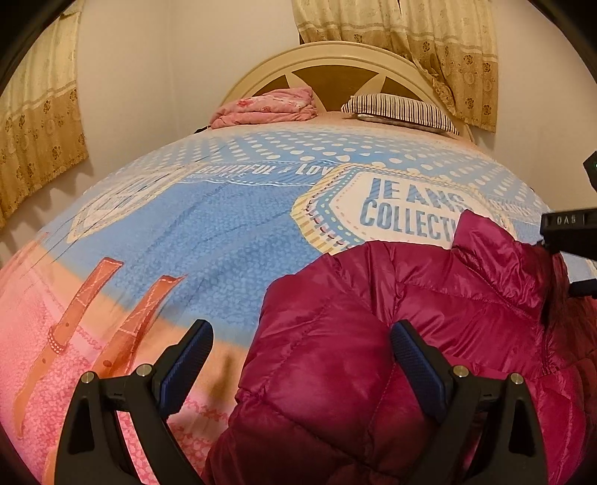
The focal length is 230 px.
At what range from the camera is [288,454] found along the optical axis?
6.0cm

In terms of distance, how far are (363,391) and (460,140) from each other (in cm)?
139.0

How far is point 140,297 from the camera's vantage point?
0.170 m

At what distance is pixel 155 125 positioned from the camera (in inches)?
55.39

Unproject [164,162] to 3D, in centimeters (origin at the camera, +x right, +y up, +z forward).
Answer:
(-42.6, 29.7, 58.1)

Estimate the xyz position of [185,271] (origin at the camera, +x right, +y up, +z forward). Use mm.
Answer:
(-107, -13, 194)

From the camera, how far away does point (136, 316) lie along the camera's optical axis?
0.151m

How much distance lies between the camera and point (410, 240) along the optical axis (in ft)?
0.744

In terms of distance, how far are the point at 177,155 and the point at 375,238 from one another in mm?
707

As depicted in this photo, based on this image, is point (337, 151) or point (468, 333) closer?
point (468, 333)

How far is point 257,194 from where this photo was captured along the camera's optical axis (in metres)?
0.311

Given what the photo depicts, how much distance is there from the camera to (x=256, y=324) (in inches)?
5.95

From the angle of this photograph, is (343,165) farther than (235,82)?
No

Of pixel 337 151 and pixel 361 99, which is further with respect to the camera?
pixel 361 99

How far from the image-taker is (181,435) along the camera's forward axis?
3.45 inches

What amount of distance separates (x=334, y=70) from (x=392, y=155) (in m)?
1.147
